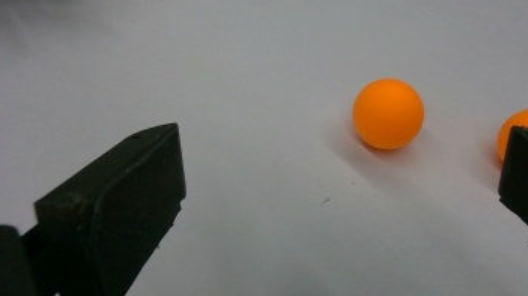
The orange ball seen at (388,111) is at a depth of 7 in.
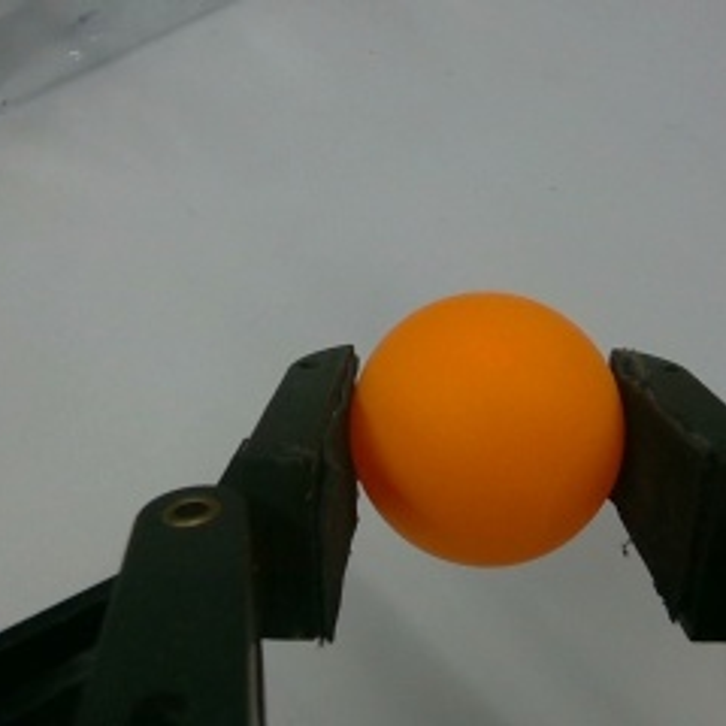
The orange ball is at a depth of 3 in.
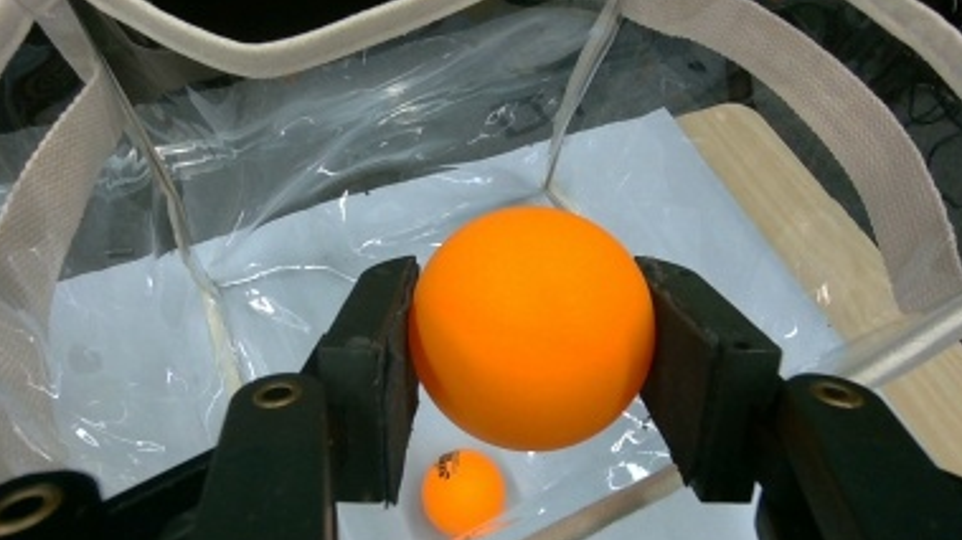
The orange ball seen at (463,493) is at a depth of 10 in.
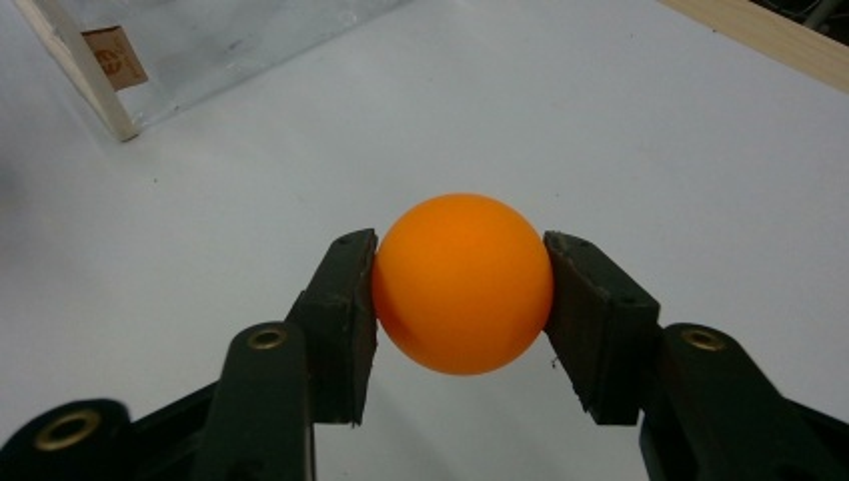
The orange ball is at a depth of 3 in.
